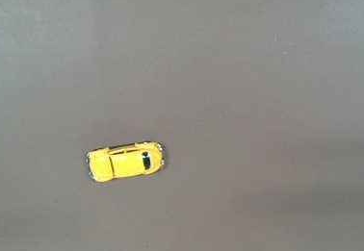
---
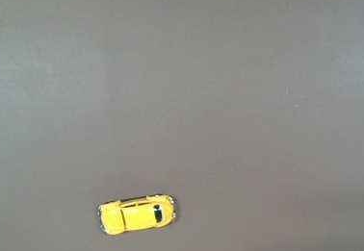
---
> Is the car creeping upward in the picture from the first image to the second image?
no
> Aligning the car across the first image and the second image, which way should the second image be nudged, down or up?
up
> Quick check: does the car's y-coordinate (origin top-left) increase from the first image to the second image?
yes
